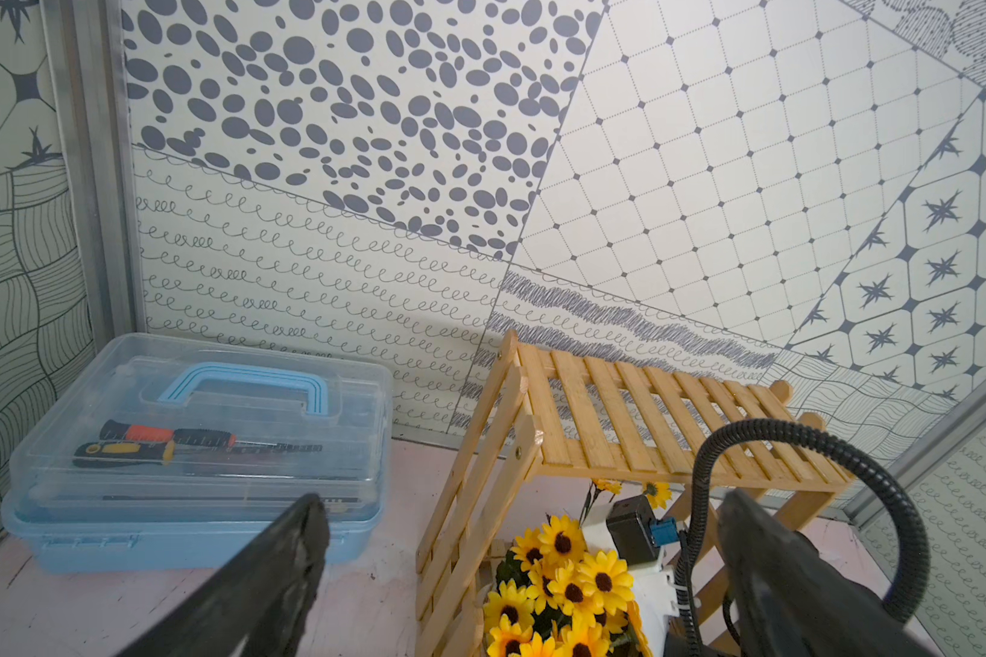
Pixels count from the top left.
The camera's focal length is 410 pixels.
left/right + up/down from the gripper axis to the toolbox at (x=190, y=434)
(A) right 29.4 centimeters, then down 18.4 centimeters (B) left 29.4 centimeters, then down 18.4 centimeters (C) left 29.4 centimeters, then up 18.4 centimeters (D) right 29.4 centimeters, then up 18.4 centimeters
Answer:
B
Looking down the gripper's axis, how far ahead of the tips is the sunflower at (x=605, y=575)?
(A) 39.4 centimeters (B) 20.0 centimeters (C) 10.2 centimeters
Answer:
C
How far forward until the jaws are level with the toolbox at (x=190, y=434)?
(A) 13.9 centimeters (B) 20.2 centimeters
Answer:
B
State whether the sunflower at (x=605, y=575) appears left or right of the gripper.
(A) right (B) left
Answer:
A
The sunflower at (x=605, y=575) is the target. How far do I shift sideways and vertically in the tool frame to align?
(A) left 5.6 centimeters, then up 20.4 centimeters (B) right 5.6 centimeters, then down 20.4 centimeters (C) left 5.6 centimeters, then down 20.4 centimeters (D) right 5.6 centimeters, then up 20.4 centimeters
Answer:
B
